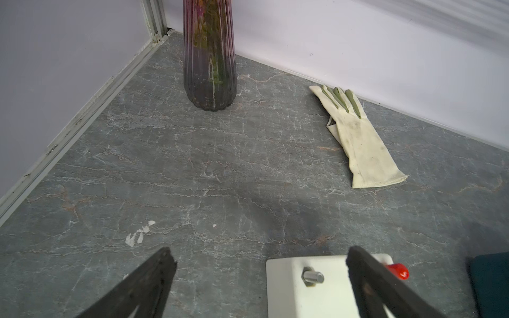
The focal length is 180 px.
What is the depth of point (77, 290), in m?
0.207
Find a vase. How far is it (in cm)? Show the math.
Pixel: (209, 52)
Edges: (184, 55), (235, 55)
Size in pixels = 235 − 184 = 51 px
True size ≈ 8.2 cm
Distance = focal length × true size / size in pixels = 180 × 8.2 / 51 = 28.9 cm
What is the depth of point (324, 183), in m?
0.335
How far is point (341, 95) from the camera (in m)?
0.440
